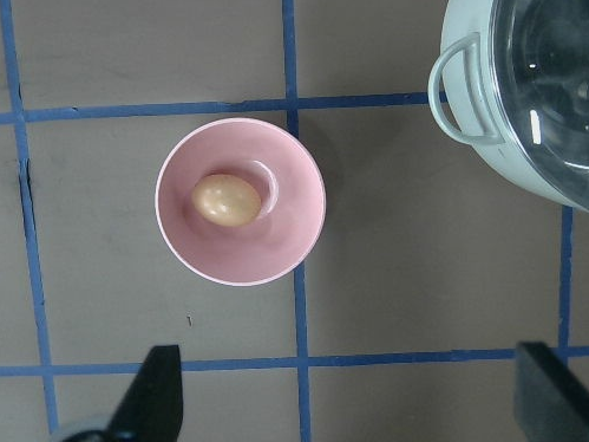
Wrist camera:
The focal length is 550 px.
The arm's lateral step to align the jaws with the egg @ (x=226, y=200) is 74 millimetres to the left.
The image puts the egg @ (x=226, y=200) at a depth of 445 millimetres.
